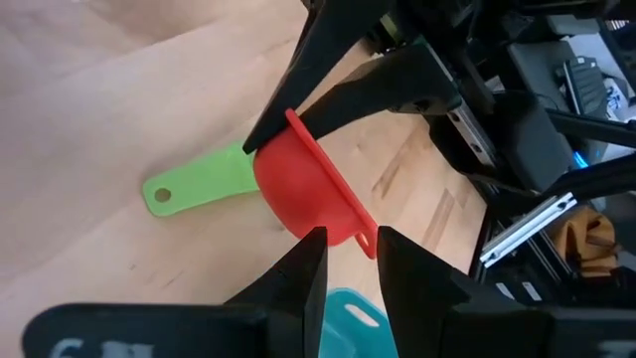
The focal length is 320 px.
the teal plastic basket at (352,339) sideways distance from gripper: right: 0.6 in
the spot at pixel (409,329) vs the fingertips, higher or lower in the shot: lower
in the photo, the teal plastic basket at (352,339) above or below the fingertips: below
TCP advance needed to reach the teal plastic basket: 4.6 in
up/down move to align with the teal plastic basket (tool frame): down: 6.5 in
